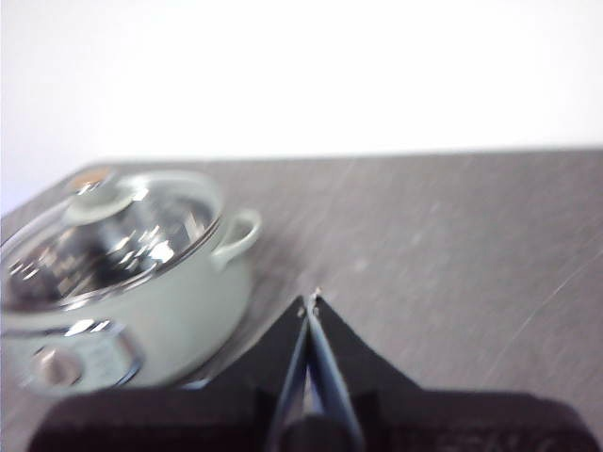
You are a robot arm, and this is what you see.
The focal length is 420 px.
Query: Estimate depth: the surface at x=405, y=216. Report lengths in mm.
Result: 614 mm
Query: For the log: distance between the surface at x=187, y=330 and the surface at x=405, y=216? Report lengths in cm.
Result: 35.3 cm
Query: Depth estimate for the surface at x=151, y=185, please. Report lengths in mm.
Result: 511 mm
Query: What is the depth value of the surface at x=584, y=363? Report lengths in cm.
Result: 36.8 cm
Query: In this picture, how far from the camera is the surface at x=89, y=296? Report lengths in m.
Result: 0.348 m
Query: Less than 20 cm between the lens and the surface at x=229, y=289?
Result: no
